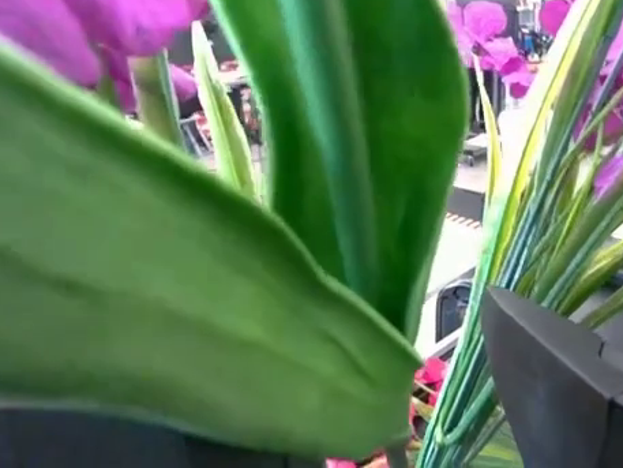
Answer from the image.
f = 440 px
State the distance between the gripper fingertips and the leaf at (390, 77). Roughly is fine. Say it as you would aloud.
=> fifty-five millimetres
